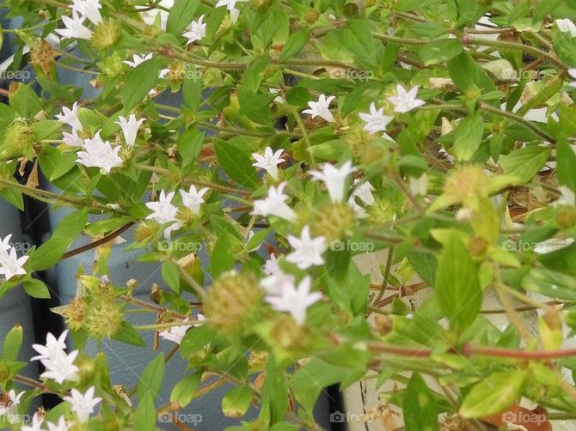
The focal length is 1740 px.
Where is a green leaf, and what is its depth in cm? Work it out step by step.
Pixel: (457, 284)
Edge pixels: (454, 230), (462, 332)
Span in pixels = √((462 − 454)² + (332 − 230)²) = 102 px
True span ≈ 3.9 cm
Distance = focal length × true span / span in pixels = 1740 × 3.9 / 102 = 66.5 cm
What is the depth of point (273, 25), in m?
0.861
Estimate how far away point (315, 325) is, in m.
0.656
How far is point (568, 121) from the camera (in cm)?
78.0
